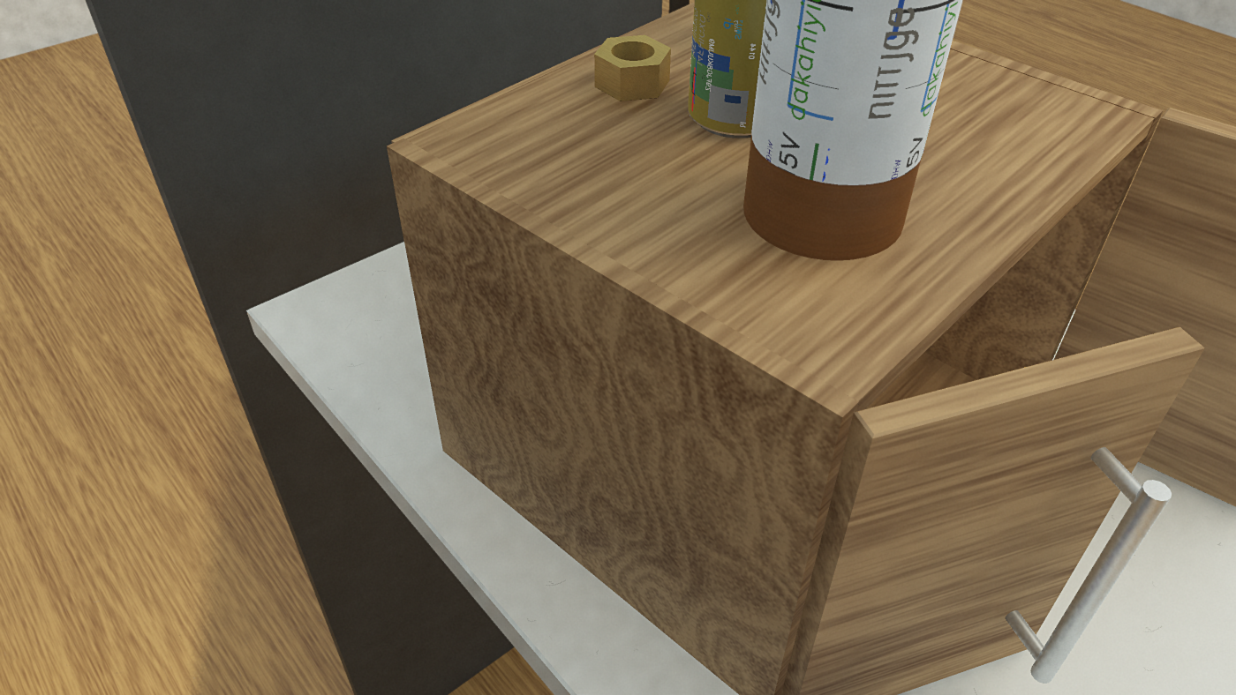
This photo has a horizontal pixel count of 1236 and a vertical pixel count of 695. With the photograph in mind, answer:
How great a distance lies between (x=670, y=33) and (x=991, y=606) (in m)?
0.386

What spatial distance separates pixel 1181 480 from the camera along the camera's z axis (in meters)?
0.634

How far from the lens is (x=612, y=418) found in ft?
1.538

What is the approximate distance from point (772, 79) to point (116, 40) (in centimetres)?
53.1

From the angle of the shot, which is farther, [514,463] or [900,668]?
[514,463]

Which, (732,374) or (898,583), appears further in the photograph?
(898,583)

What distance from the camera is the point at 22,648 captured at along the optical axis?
5.160ft

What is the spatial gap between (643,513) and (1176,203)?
14.02 inches

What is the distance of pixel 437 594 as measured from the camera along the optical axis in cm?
134.0

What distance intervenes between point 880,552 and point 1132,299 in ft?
0.993

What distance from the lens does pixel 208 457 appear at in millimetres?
1883

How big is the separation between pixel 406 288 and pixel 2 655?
1.284 m

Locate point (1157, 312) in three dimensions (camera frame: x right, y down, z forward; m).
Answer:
(0.336, -0.022, 0.582)

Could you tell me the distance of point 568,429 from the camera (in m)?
0.508

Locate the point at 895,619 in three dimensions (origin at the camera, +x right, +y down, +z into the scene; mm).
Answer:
(135, 133, 455)

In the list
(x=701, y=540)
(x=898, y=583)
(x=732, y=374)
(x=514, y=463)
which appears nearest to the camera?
(x=732, y=374)

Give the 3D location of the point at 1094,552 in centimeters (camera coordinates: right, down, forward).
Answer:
(30.4, 13.1, 59.6)

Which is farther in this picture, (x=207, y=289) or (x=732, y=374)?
(x=207, y=289)

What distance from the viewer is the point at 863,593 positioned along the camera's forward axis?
425 mm

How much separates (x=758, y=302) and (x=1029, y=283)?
1.019 feet

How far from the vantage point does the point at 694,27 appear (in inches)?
18.78

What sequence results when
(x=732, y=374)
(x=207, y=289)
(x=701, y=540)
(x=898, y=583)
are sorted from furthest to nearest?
1. (x=207, y=289)
2. (x=701, y=540)
3. (x=898, y=583)
4. (x=732, y=374)

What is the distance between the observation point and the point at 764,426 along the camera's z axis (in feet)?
1.265
